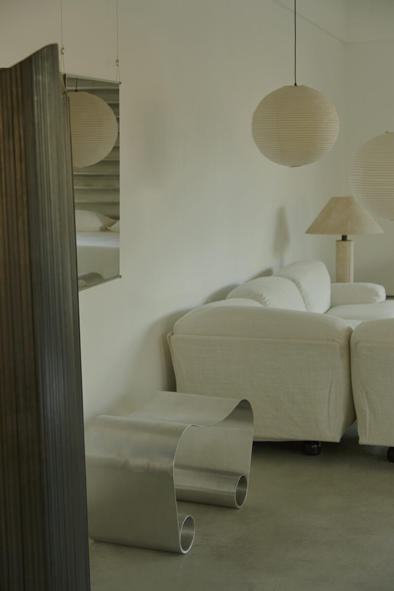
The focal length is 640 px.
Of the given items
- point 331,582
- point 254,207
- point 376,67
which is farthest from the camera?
point 376,67

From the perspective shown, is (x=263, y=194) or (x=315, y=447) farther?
(x=263, y=194)

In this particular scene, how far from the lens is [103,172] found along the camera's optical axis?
8.54ft

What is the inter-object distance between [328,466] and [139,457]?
3.84 ft

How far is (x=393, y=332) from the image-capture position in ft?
9.29

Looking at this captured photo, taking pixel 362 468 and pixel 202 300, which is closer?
pixel 362 468

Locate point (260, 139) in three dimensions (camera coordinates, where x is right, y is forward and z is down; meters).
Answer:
(0.35, 3.55, -0.86)

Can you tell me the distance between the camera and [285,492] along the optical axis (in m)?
2.76

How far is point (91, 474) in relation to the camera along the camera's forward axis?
228cm

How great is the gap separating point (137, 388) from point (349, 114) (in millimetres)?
5506

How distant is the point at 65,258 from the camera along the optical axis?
2.95 feet

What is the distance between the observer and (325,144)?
348cm

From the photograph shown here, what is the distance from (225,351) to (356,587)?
1269 mm

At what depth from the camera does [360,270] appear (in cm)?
769

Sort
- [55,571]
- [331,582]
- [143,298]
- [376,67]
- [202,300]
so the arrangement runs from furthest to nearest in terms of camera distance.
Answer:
[376,67]
[202,300]
[143,298]
[331,582]
[55,571]

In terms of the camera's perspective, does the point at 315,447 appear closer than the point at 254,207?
Yes

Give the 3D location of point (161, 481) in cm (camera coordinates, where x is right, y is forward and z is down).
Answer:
(-12, 217, 63)

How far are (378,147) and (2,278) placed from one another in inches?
121

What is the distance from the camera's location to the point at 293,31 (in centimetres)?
549

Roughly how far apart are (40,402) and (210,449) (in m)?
2.01

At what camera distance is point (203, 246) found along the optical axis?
3.84 meters

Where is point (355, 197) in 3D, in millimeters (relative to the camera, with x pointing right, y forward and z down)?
(920, 3711, -566)

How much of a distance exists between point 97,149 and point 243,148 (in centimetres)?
207
